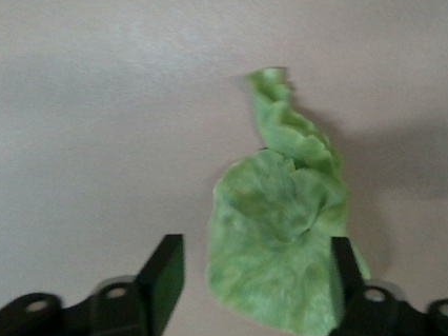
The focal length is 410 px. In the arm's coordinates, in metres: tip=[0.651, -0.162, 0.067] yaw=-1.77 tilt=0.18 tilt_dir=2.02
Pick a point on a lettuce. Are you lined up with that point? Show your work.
Lettuce: pixel (284, 232)
Going straight down, the gripper lands at: (278, 207)
Offset right in the image ≈ 0.002 m
Offset up in the image ≈ -0.017 m
Image right, in the arm's axes = (cos(yaw), sin(yaw)) = (cos(-1.77), sin(-1.77)) = (-0.198, -0.980)
Image up, in the arm's axes = (-sin(yaw), cos(yaw)) = (0.980, -0.198)
Move = offset right · image right + offset up · image up = 0.002 · (-0.198, -0.980) + (-0.017) · (0.980, -0.198) = (-0.017, 0.001) m
Target = tip + move = (0.651, -0.162) + (-0.017, 0.001) = (0.634, -0.161) m
Length of the move = √((-0.017)² + 0.001²) = 0.017 m
Lined up (within 0.02 m)? 0.017 < 0.02, so yes
